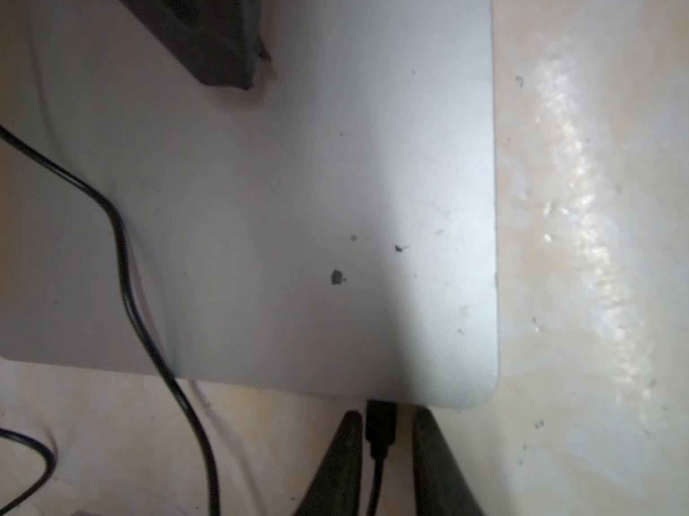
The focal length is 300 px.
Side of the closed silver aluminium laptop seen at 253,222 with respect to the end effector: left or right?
left
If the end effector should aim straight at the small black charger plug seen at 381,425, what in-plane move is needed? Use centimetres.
left by 0.1 / up by 0.2
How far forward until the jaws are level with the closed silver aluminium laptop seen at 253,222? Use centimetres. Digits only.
2.7
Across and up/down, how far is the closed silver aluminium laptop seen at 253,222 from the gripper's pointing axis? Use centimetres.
left by 4.1 / up by 5.3
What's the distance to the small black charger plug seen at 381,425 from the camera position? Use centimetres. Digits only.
9.3
